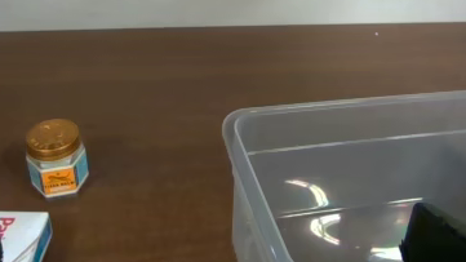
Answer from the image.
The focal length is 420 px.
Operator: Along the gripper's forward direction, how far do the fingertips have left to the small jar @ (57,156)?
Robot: 17.8 cm
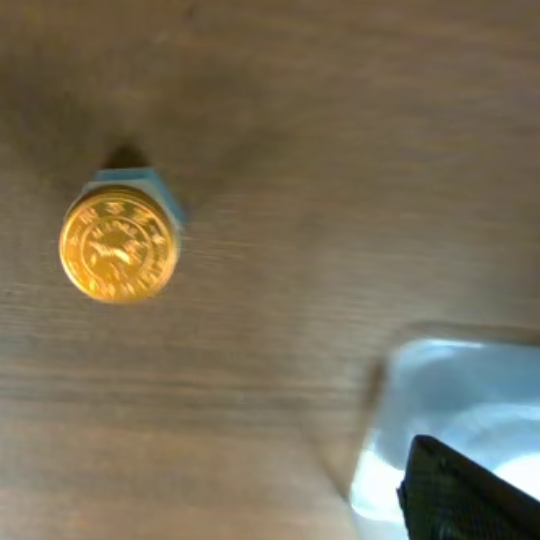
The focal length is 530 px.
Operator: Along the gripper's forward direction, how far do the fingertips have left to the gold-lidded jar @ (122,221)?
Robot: 8.9 cm
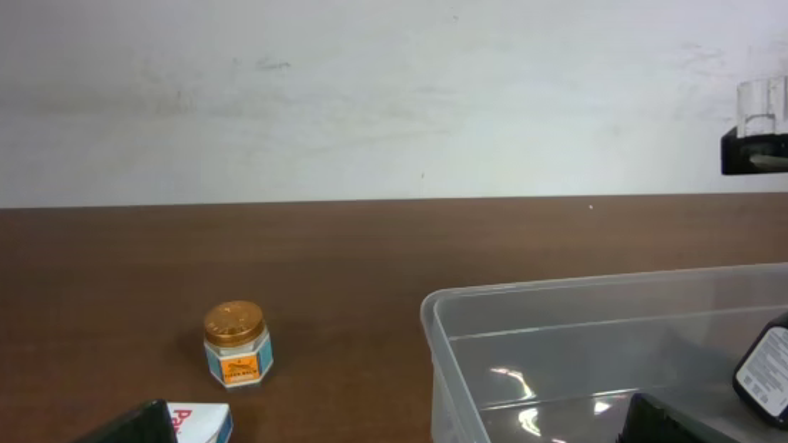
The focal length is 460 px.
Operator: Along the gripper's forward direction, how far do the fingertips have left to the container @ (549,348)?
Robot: 17.0 cm
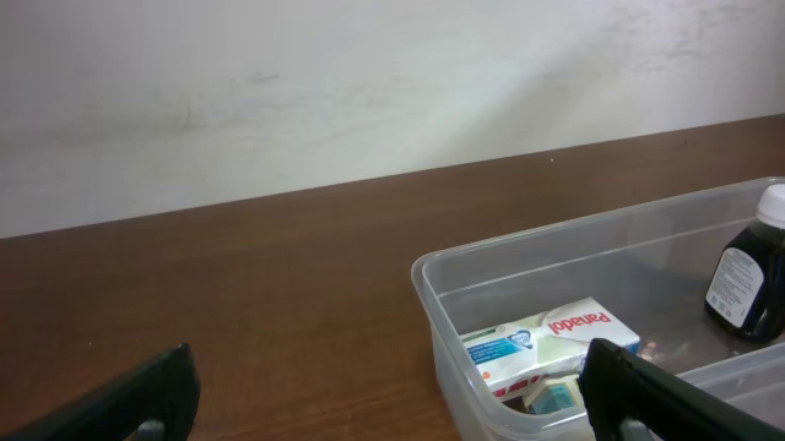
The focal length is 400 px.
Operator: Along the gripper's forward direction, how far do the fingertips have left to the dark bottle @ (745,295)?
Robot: 16.2 cm
